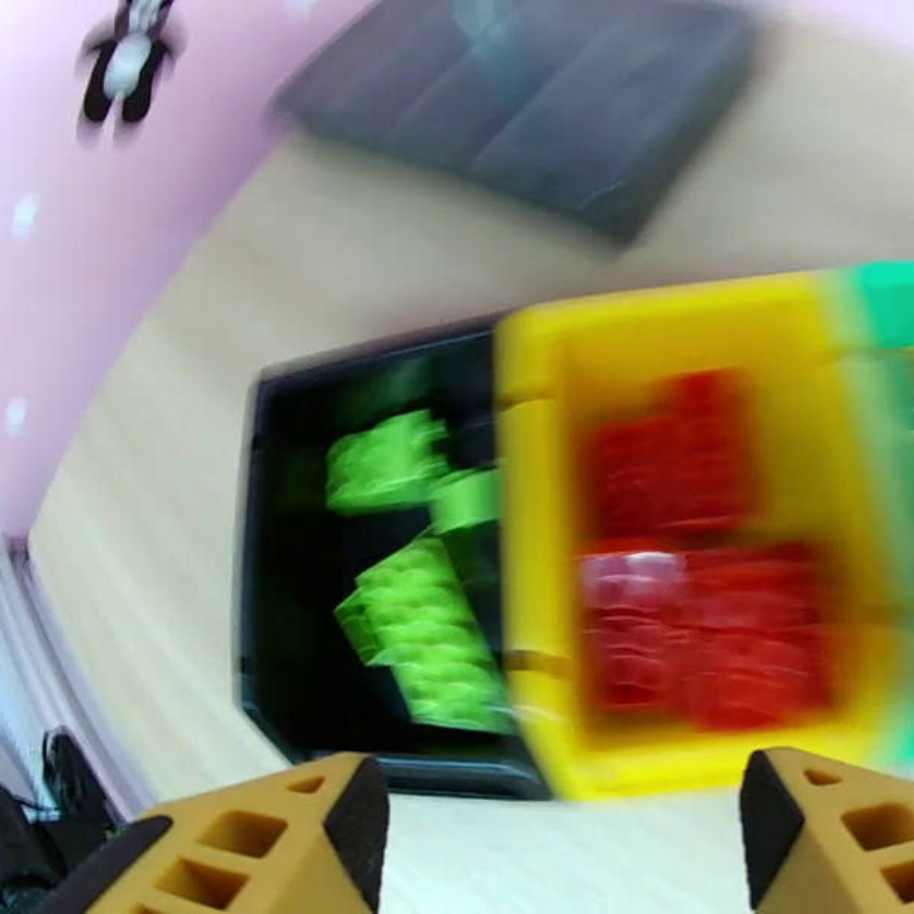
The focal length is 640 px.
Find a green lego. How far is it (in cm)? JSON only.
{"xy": [382, 468], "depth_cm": 28.5}
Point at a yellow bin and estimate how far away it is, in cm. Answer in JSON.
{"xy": [582, 363], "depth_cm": 24.0}
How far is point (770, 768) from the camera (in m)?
0.080
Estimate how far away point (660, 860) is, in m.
0.229
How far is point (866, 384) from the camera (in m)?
0.189
